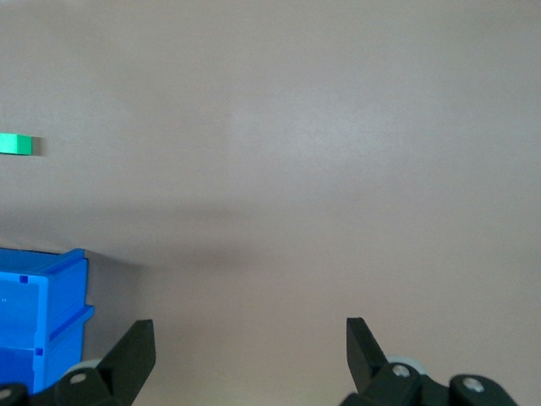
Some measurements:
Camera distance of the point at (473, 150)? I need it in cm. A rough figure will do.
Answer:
I'd say 63 cm.
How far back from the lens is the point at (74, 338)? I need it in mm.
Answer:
625 mm, roughly.
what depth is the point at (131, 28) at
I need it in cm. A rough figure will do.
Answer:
That's 60 cm.
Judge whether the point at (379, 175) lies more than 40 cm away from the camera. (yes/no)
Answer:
Yes
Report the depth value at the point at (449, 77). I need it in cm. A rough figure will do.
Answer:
Looks like 61 cm.
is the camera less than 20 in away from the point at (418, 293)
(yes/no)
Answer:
No
